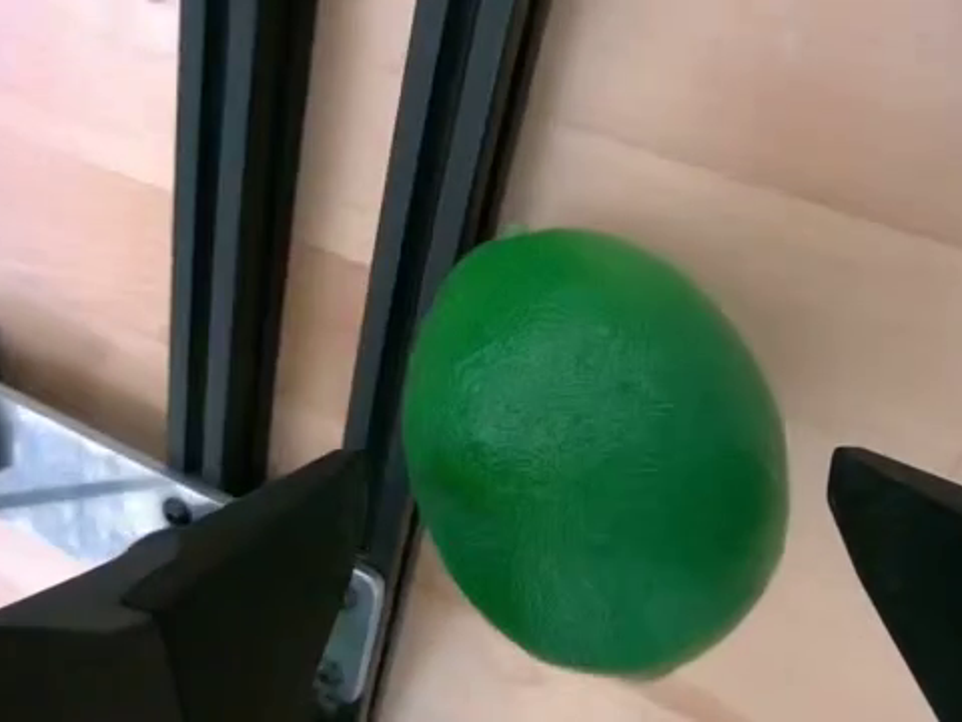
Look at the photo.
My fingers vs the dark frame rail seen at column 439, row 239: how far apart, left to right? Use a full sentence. Lining my fingers up with the dark frame rail seen at column 439, row 239 takes a sideways move of 3.0 centimeters to the left.
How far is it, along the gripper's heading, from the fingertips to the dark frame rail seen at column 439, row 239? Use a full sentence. Depth-wise, along the approach, the dark frame rail seen at column 439, row 239 lies in front of the fingers by 4.2 centimeters.
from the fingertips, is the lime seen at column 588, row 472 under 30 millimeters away Yes
